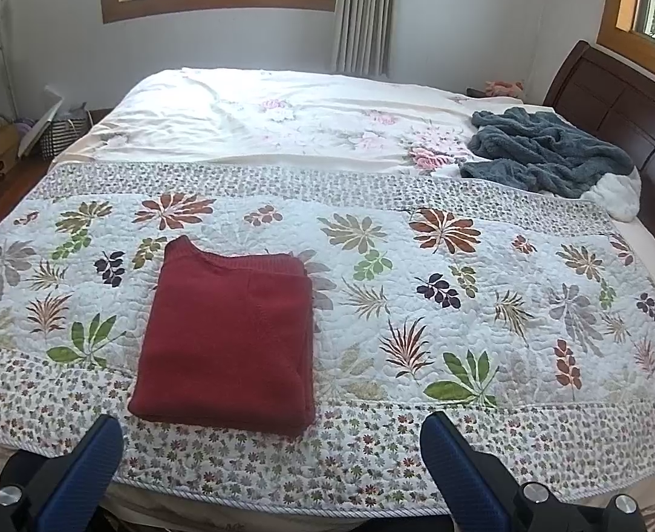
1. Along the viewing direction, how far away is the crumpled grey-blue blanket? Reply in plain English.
The camera's distance to the crumpled grey-blue blanket comes out to 1.064 m.
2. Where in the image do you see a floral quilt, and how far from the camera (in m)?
(x=483, y=321), 0.601 m
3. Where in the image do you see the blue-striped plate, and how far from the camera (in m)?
I can't tell, because I don't see any blue-striped plate.
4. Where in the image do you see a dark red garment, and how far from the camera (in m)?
(x=229, y=340), 0.472 m
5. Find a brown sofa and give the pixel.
I can't answer that: there isn't a brown sofa in the photo.
